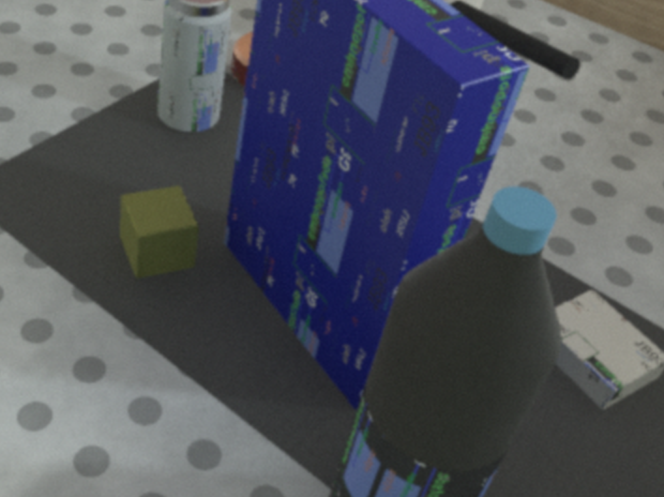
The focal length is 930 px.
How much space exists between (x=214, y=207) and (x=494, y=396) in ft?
1.467

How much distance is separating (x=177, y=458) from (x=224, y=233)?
238 millimetres

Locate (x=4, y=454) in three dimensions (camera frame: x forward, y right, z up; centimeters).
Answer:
(64.7, -23.2, -14.7)

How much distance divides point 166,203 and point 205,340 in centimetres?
12.2

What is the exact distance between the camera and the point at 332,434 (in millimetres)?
712

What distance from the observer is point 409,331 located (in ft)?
1.577

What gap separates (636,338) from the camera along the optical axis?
806 mm

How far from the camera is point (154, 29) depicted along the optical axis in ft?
3.491

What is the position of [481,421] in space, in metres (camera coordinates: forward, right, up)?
(0.491, 0.075, -0.088)

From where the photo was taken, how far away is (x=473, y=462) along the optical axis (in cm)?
52.0

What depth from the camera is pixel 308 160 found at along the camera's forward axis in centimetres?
67.3

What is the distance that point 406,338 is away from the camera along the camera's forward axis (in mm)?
482

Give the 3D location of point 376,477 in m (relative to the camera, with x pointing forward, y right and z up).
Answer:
(0.553, 0.025, -0.133)

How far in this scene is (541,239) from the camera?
44.3cm

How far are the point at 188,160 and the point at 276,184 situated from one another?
212 millimetres

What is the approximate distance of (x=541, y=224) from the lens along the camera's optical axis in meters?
0.440
